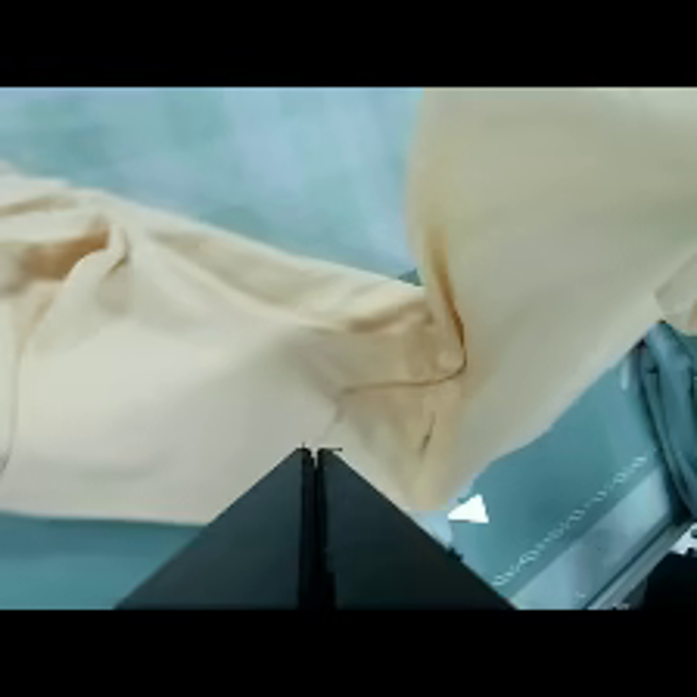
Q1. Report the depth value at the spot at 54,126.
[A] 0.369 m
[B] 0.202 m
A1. A

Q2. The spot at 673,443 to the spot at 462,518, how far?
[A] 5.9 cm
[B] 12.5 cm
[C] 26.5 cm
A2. C

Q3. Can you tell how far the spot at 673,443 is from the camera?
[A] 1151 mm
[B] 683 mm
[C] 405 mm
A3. B

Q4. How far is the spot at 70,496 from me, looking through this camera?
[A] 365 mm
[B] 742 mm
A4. A

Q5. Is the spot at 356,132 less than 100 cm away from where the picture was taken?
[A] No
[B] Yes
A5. B

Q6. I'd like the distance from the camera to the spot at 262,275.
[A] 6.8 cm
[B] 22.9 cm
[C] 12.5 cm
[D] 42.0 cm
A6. D

